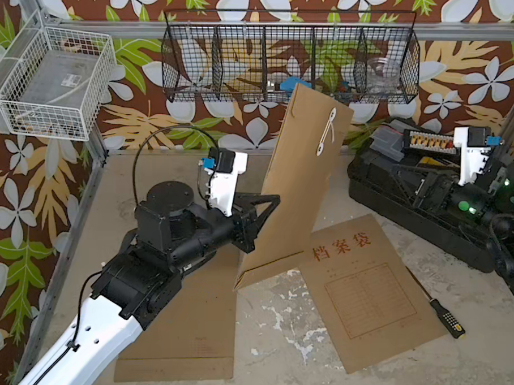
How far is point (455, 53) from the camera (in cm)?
101.9
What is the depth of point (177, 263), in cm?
54.3
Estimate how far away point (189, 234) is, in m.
0.525
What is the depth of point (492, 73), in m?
1.066
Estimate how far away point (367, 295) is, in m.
0.940
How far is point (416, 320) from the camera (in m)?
0.908
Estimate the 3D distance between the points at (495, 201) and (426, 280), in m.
0.430
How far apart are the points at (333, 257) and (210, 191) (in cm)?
51.7
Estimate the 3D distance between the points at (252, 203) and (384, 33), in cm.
57.8
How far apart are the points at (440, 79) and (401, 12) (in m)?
0.231
